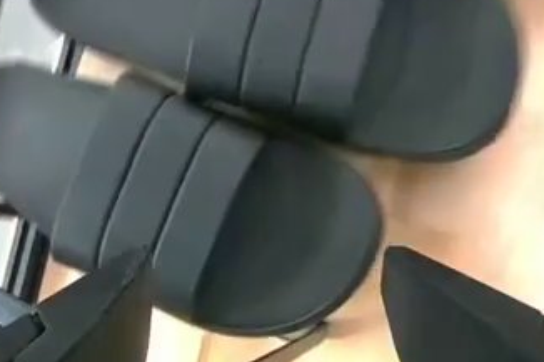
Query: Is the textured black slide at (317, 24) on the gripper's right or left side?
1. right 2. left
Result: 1
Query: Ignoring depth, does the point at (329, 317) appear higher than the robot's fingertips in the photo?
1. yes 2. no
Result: 2
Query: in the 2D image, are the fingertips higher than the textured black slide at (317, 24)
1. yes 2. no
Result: 2
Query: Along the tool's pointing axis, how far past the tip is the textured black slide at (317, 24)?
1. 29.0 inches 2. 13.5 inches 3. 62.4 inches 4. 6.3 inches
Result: 4
